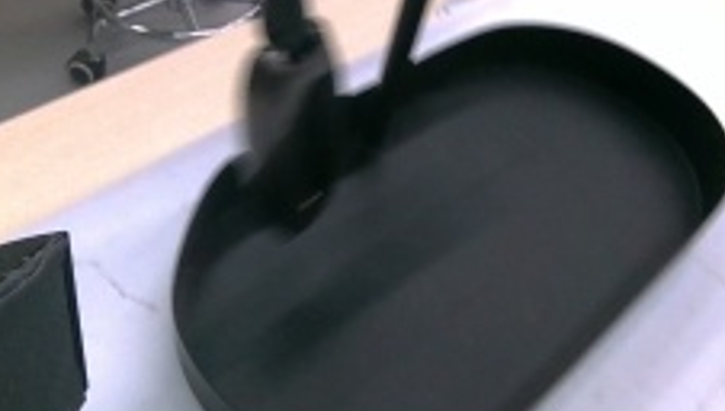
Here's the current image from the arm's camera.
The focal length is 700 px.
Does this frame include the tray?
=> Yes
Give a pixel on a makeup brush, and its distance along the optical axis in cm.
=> This image doesn't seem to have a makeup brush in it.
